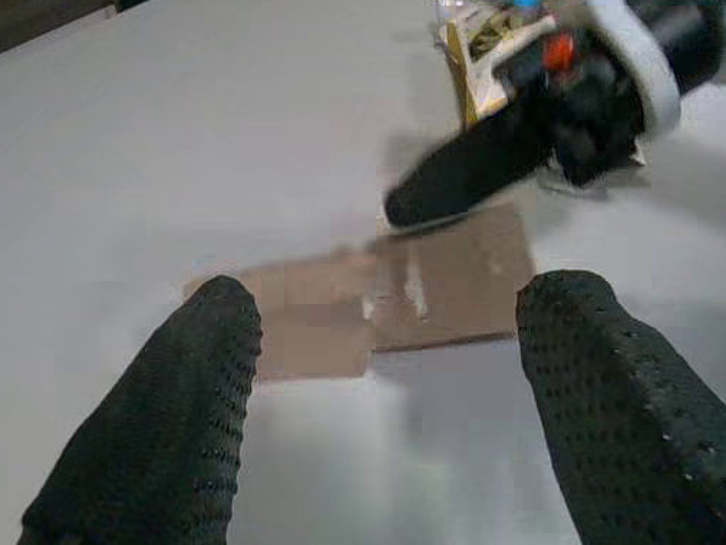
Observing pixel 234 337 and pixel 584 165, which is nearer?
pixel 234 337

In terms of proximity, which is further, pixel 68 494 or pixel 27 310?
pixel 27 310

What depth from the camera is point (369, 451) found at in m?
0.235

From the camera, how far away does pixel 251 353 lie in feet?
0.322

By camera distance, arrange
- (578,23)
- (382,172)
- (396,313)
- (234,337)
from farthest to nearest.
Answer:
(382,172), (396,313), (578,23), (234,337)

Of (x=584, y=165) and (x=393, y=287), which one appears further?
(x=393, y=287)

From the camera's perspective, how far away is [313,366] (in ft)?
0.878

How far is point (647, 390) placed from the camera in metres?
0.069

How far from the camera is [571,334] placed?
3.38 inches

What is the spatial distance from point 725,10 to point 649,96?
4.3 cm

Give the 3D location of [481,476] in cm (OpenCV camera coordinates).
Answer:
(4.4, 7.7, 22.4)

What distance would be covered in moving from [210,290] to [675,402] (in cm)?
6.6

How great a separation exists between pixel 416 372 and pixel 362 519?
6.9 cm

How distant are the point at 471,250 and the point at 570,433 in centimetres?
23.5

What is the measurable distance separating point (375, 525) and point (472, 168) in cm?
15.2

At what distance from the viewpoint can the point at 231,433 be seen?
84mm

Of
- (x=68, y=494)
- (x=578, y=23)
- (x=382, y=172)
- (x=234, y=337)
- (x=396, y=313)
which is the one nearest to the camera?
(x=68, y=494)

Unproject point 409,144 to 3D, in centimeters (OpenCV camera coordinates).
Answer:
(3.1, -8.6, 39.0)

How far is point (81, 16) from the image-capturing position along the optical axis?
1.005 meters

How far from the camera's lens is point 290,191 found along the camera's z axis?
36.5 centimetres

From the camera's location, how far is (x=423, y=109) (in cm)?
42.4

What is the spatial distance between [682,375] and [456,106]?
0.377 m

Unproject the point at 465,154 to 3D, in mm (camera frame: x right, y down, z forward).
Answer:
(46, -53, 263)
